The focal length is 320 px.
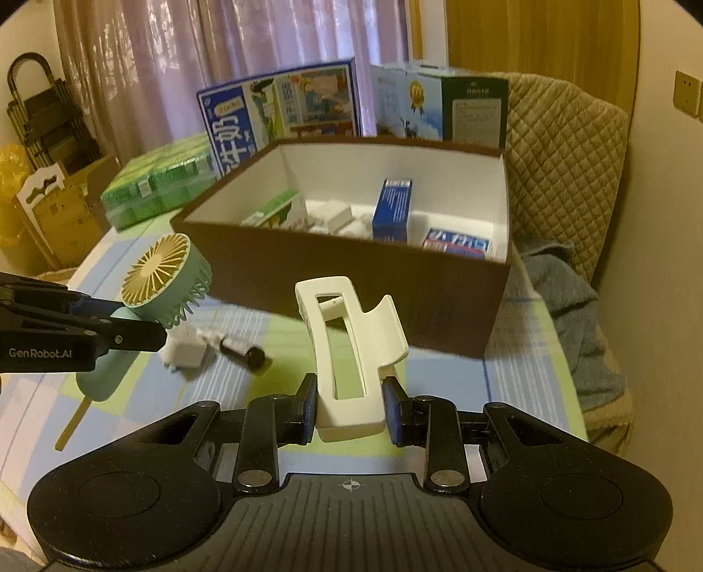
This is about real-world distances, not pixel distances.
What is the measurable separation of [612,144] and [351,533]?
845mm

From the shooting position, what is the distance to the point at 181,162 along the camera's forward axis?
54.5cm

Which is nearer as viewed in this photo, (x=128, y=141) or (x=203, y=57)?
(x=203, y=57)

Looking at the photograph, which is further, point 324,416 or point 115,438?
point 115,438

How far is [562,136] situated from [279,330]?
0.684 meters

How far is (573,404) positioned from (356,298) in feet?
0.779

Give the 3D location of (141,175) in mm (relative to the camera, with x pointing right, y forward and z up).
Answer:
(-433, 543, 268)

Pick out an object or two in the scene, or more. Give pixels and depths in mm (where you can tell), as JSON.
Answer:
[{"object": "brown box", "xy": [352, 282]}, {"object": "white plug adapter", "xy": [187, 350], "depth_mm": 301}, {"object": "quilted chair", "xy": [567, 172], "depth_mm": 578}]

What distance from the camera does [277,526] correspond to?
0.045 m

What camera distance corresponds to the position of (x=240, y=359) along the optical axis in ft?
1.008

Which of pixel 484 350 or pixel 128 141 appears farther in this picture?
pixel 128 141

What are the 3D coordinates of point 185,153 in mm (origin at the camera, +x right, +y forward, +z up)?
(-351, 583, 320)

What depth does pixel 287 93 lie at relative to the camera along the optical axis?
460 mm

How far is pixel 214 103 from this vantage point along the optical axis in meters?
0.471

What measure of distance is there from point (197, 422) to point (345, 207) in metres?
0.424

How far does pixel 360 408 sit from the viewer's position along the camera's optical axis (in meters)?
0.127

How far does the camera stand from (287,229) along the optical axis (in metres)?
0.266

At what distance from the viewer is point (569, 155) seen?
1.811 ft
